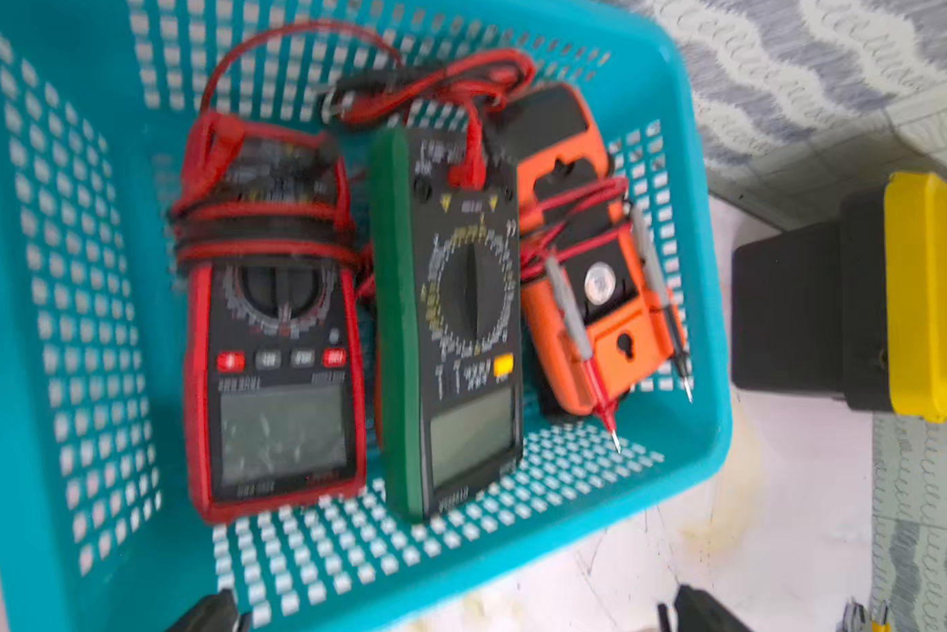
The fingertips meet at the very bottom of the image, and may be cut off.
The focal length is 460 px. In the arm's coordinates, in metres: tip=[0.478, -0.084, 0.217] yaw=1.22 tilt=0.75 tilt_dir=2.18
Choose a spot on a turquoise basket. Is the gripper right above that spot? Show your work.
Turquoise basket: at (60, 57)
Spot straight below the gripper: (311, 507)
Offset right in the picture ~ -0.106 m
Offset up in the picture ~ 0.169 m
Picture right, in the arm's axes = (cos(yaw), sin(yaw)) = (cos(1.22), sin(1.22)) = (0.344, 0.939)
Picture up, in the arm's axes = (-sin(yaw), cos(yaw)) = (-0.939, 0.344)
Move = offset right * picture right + offset up * picture up = -0.106 * (0.344, 0.939) + 0.169 * (-0.939, 0.344) = (-0.195, -0.041) m
Goal = tip + move = (0.478, -0.084) + (-0.195, -0.041) = (0.283, -0.125) m
Length of the move = sqrt((-0.195)**2 + (-0.041)**2) = 0.199 m
Lined up (within 0.02 m)? 0.199 >= 0.02, so no
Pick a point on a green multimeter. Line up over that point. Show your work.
Green multimeter: at (443, 231)
Spot straight below the gripper: (311, 507)
Offset right in the picture ~ 0.039 m
Offset up in the picture ~ 0.115 m
Picture right, in the arm's axes = (cos(yaw), sin(yaw)) = (cos(1.22), sin(1.22)) = (0.344, 0.939)
Picture up, in the arm's axes = (-sin(yaw), cos(yaw)) = (-0.939, 0.344)
Move = offset right * picture right + offset up * picture up = 0.039 * (0.344, 0.939) + 0.115 * (-0.939, 0.344) = (-0.095, 0.076) m
Goal = tip + move = (0.478, -0.084) + (-0.095, 0.076) = (0.383, -0.008) m
Length of the move = sqrt((-0.095)**2 + 0.076**2) = 0.122 m
Lined up already (within 0.02 m)? 0.122 >= 0.02, so no
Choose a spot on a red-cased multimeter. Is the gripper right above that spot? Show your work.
Red-cased multimeter: at (261, 213)
Spot straight below the gripper: (311, 507)
Offset right in the picture ~ -0.032 m
Offset up in the picture ~ 0.122 m
Picture right, in the arm's axes = (cos(yaw), sin(yaw)) = (cos(1.22), sin(1.22)) = (0.344, 0.939)
Picture up, in the arm's axes = (-sin(yaw), cos(yaw)) = (-0.939, 0.344)
Move = offset right * picture right + offset up * picture up = -0.032 * (0.344, 0.939) + 0.122 * (-0.939, 0.344) = (-0.126, 0.012) m
Goal = tip + move = (0.478, -0.084) + (-0.126, 0.012) = (0.352, -0.072) m
Length of the move = sqrt((-0.126)**2 + 0.012**2) = 0.127 m
Lined up (within 0.02 m)? 0.127 >= 0.02, so no
